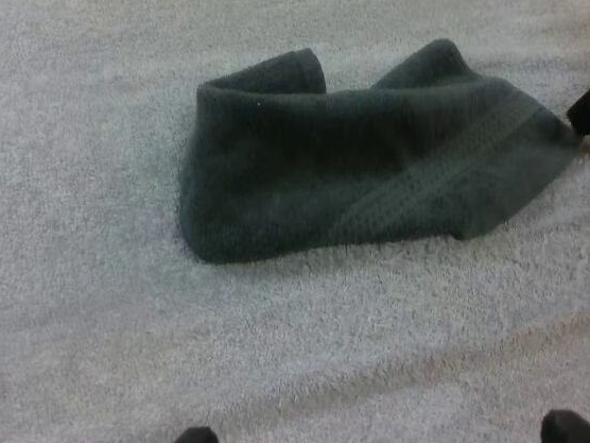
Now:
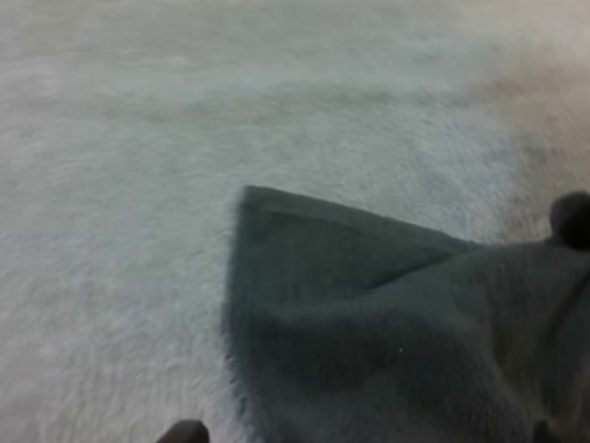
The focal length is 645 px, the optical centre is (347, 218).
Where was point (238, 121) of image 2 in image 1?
hidden
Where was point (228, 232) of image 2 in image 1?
hidden
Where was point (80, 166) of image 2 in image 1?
hidden
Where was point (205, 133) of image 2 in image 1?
hidden
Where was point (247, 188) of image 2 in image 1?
hidden
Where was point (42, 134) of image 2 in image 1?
hidden
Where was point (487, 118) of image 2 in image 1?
out of view
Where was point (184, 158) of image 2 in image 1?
hidden
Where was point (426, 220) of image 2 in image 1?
hidden
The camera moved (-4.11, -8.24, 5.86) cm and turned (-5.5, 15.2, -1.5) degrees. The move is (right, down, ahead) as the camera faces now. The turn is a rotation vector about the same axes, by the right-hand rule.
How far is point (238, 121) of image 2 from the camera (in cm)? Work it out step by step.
Same point in image 1: hidden, so can't triangulate
Estimated depth ~ 38.2 cm
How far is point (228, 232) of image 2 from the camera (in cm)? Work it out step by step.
Same point in image 1: hidden, so can't triangulate
Estimated depth ~ 34.9 cm
